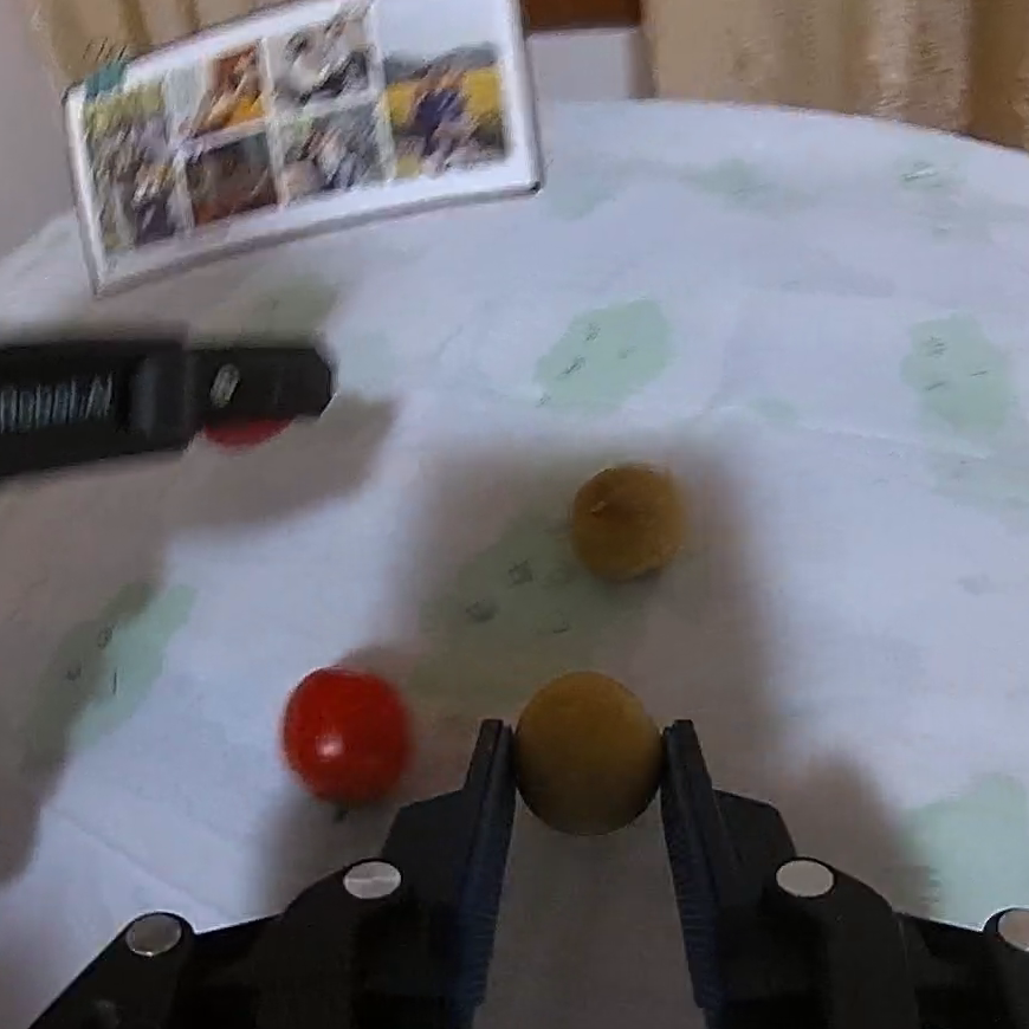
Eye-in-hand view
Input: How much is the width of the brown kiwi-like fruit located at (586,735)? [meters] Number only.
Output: 0.023
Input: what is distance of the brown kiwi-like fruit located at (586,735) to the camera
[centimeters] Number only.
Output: 11.1
